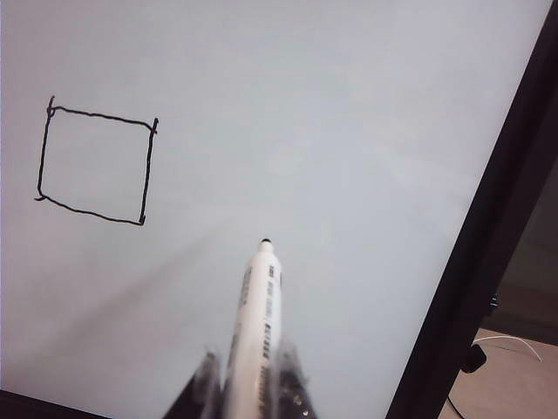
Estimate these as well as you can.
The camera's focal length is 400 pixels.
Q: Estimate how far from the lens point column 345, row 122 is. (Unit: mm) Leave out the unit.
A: 286
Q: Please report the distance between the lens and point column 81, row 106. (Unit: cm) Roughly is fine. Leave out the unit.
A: 30
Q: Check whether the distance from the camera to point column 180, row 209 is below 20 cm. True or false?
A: false
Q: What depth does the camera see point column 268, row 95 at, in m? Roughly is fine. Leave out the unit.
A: 0.29
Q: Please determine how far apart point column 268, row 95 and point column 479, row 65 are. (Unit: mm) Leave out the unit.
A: 144
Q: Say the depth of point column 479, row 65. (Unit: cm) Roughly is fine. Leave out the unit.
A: 27
